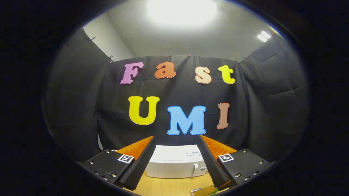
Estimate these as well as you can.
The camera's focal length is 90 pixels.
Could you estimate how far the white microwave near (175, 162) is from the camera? About 0.410 m from the camera.
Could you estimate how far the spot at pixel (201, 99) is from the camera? About 0.805 m from the camera.
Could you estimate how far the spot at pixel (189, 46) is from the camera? About 1.922 m from the camera.
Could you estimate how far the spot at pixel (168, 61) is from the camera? About 0.936 m from the camera.
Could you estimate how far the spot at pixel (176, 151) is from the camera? About 0.563 m from the camera.
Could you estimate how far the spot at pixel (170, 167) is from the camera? About 0.376 m from the camera.
